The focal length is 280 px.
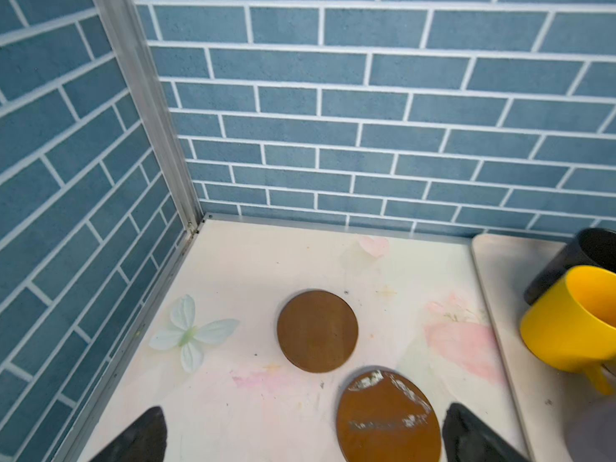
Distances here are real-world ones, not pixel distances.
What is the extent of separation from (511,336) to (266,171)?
0.439 meters

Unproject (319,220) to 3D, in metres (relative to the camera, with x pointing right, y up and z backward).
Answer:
(0.022, 0.015, -0.562)

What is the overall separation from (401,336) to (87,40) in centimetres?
52.3

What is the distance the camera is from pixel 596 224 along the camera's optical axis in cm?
47.8

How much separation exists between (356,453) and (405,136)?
39.0 cm

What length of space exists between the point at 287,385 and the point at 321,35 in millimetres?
407

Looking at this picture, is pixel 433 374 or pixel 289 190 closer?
pixel 433 374

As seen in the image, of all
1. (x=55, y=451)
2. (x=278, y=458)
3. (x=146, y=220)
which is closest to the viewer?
(x=278, y=458)

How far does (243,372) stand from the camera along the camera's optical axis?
343 millimetres

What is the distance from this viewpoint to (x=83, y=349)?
1.176 feet

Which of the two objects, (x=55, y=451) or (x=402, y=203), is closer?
(x=55, y=451)

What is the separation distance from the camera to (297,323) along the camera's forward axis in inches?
14.92

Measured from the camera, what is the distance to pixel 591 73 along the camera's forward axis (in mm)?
357

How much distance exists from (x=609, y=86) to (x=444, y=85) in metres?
0.188

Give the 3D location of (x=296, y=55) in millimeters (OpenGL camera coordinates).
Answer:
(-16, 213, -388)

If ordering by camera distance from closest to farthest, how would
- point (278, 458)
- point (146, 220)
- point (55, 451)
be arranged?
point (278, 458) < point (55, 451) < point (146, 220)

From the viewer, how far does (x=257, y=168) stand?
508 mm

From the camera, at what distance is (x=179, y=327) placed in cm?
38.7

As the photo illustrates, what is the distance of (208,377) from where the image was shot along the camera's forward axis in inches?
13.35

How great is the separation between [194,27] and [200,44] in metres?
0.018

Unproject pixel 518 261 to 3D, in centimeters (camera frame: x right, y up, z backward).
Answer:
(34.2, -4.9, -46.2)

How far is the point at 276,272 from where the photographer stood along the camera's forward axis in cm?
45.4

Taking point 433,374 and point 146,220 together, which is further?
point 146,220
